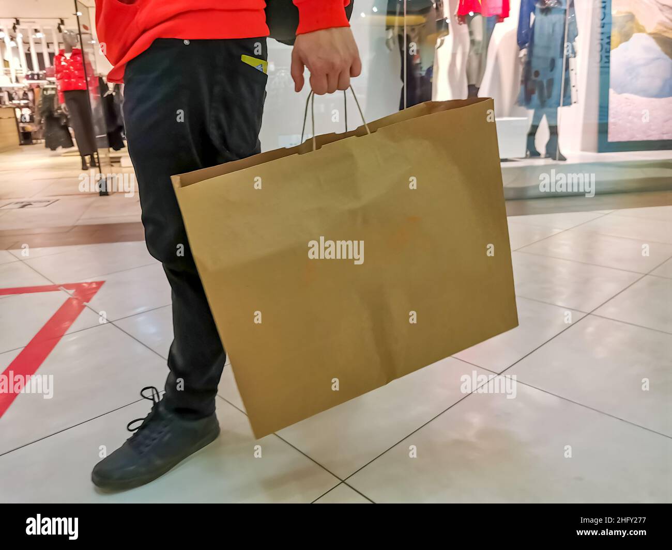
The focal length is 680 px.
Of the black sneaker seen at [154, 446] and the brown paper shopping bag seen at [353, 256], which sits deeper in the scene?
the black sneaker

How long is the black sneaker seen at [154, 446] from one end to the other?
0.29 metres

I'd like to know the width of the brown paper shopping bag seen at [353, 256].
0.57 metres

